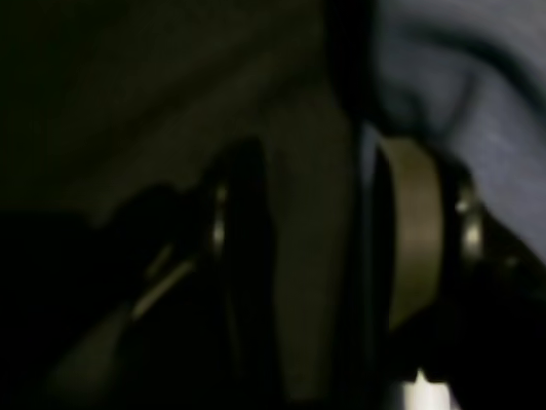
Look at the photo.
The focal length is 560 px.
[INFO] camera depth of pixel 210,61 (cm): 20.6
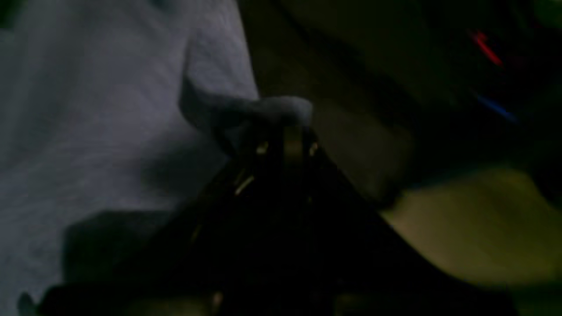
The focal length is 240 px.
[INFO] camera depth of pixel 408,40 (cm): 29.9
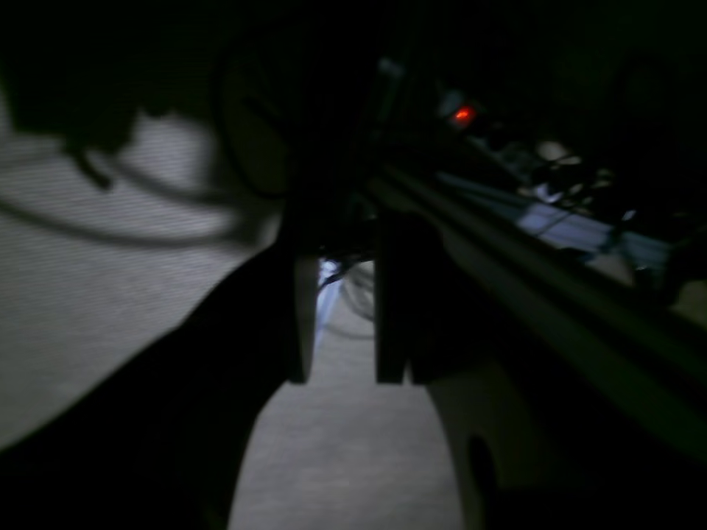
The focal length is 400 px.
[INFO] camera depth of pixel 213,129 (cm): 52.2
